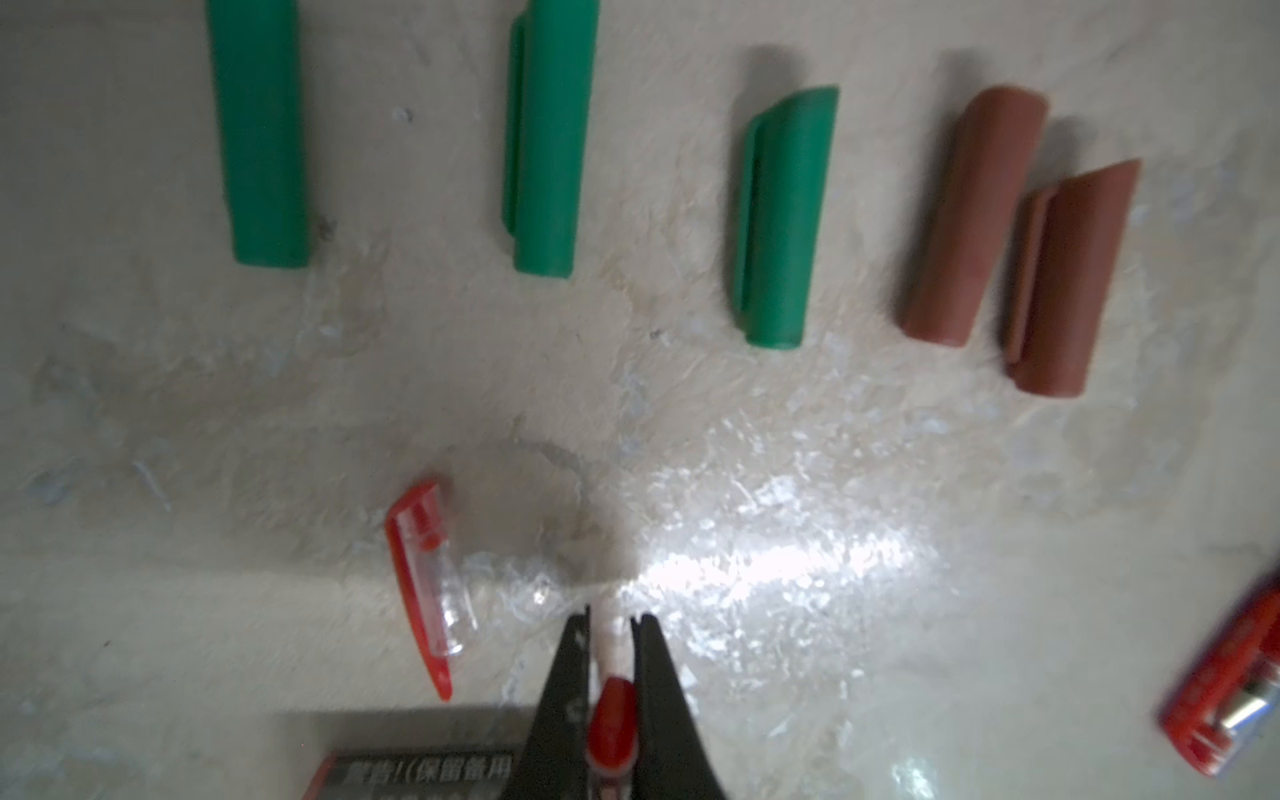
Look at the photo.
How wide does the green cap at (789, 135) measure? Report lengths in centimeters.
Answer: 1.4 cm.
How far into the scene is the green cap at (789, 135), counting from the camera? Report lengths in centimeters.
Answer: 7.6 cm.
